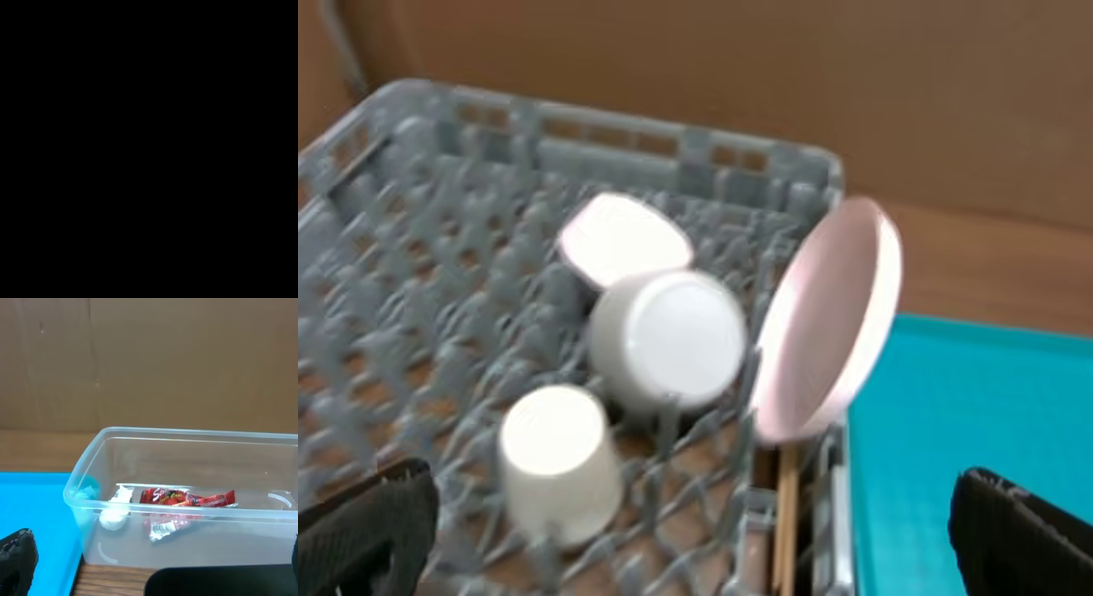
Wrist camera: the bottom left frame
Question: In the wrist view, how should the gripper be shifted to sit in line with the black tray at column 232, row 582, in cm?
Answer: 6.7 centimeters right, 15.5 centimeters down

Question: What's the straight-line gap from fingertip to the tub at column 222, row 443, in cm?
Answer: 33.5 centimeters

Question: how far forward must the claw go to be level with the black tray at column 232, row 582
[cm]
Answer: 10.8 centimeters

